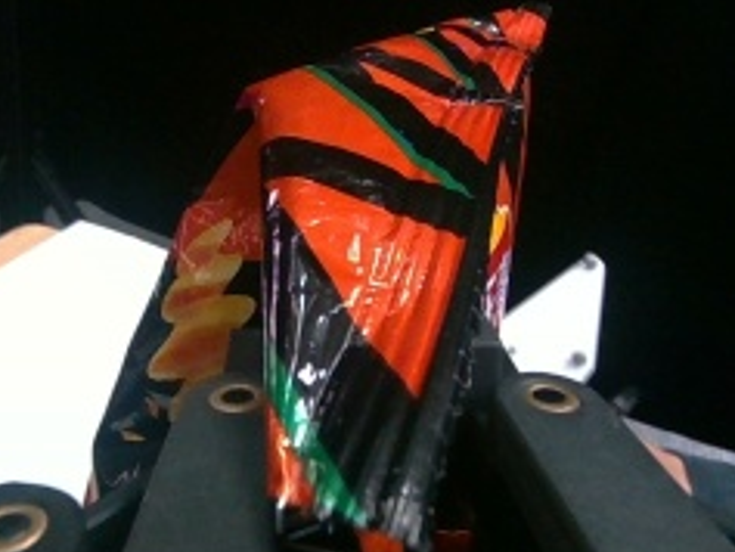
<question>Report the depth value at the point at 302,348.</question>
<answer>Somewhere near 0.072 m.</answer>
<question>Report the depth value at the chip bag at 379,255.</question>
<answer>Somewhere near 0.082 m.</answer>
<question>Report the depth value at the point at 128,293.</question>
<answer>Somewhere near 0.594 m.</answer>
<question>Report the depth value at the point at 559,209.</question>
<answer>Somewhere near 1.200 m.</answer>
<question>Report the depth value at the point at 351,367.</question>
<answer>Somewhere near 0.072 m.</answer>
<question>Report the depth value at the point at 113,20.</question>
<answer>Somewhere near 1.328 m.</answer>
